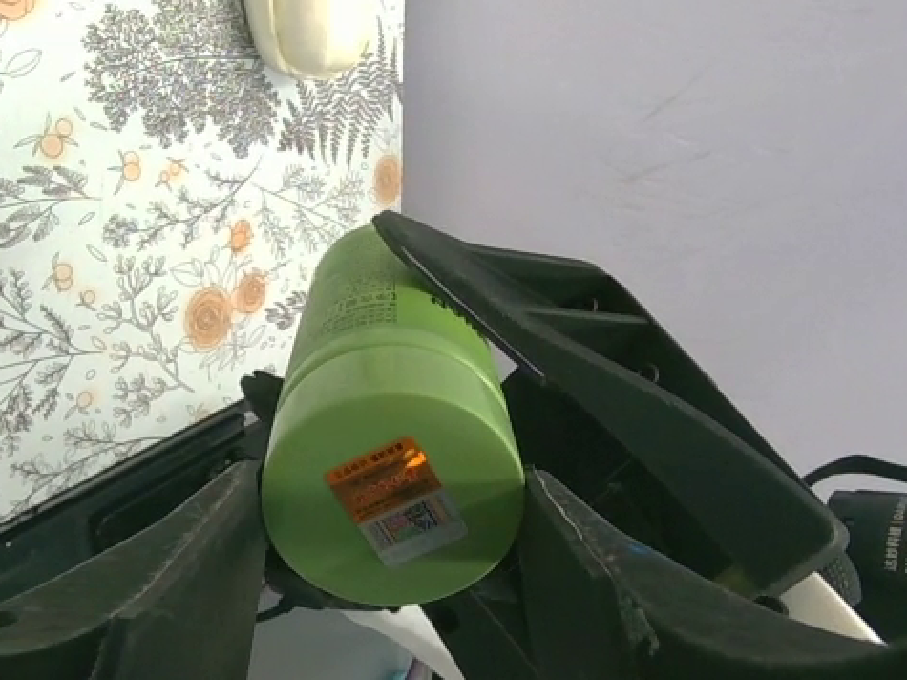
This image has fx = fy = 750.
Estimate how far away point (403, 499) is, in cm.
13.8
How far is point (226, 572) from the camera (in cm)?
11.5
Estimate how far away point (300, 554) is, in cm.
14.3
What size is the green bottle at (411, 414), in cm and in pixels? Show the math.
Real size ≈ 6.6 cm
Opposite edges: (362, 603), (441, 302)
Apparent size = √((441 − 362)² + (603 − 302)²) = 311 px
